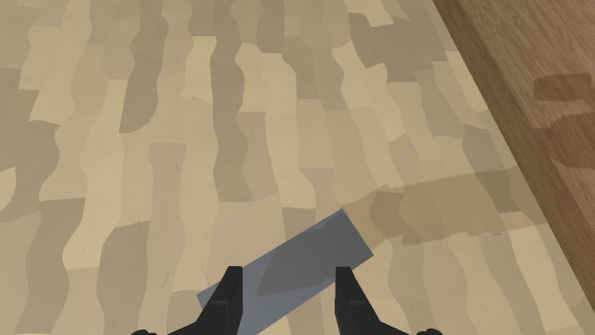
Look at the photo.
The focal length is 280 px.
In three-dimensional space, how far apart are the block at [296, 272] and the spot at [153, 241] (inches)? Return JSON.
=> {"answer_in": 4.1}
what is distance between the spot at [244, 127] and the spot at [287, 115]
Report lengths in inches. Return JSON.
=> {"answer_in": 1.5}
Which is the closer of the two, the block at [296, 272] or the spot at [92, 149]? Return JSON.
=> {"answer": "block at [296, 272]"}
